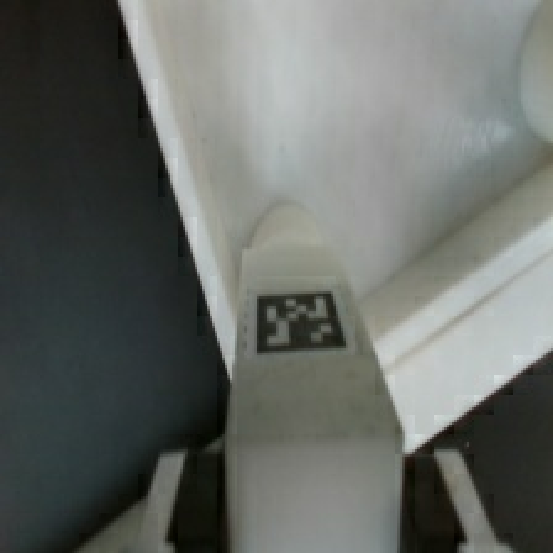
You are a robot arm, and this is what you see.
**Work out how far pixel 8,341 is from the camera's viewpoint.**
16 centimetres or so.

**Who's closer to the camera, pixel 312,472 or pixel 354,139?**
Pixel 312,472 is the nearer one.

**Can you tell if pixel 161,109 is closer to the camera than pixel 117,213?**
yes

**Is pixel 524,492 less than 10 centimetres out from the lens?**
no

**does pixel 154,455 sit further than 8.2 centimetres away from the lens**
yes

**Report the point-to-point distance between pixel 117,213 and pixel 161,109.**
Around 5 centimetres.

